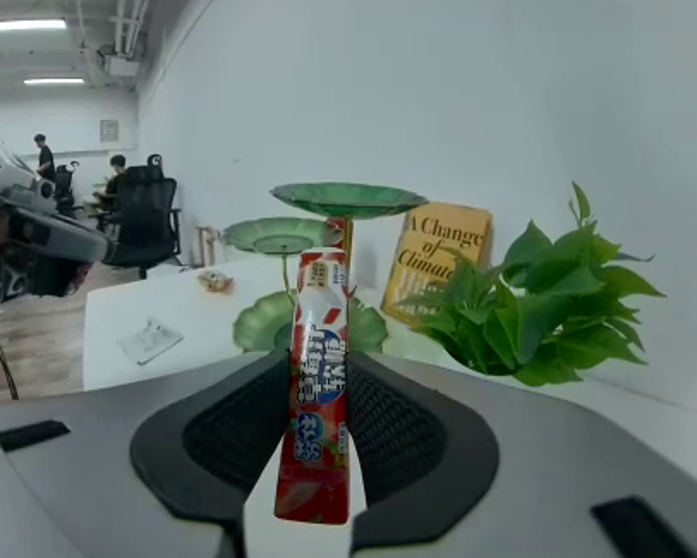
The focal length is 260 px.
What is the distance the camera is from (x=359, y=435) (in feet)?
0.34

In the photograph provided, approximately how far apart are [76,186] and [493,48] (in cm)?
605.1

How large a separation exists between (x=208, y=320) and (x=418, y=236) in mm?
440

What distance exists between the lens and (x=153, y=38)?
2024mm

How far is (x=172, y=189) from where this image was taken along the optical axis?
1751 millimetres

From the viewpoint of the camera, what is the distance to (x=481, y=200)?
1.425ft

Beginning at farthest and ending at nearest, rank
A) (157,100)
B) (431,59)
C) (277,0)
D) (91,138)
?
(91,138) > (157,100) > (277,0) > (431,59)

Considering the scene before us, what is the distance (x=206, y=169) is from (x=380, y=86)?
1.25 metres

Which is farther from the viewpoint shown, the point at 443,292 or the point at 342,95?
the point at 342,95

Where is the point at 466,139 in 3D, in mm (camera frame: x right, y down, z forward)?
(225, -246, 419)

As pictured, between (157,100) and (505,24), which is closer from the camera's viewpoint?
(505,24)

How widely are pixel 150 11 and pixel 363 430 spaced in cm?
454.7

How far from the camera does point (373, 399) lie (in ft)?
0.32

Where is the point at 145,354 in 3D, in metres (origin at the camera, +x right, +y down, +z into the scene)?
(-0.322, 0.138, 0.351)

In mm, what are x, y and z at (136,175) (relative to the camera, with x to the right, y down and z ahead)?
(-1704, -765, 1565)

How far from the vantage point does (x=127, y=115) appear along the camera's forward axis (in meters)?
3.25

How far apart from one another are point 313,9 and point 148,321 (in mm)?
966

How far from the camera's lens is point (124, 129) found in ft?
10.85

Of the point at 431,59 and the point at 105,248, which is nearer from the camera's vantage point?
the point at 105,248

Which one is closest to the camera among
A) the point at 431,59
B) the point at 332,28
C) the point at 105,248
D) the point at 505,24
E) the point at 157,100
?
the point at 105,248

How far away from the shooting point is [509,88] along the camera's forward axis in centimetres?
33.8

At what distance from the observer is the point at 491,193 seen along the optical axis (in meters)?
0.42

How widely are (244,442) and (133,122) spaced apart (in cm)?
598.5
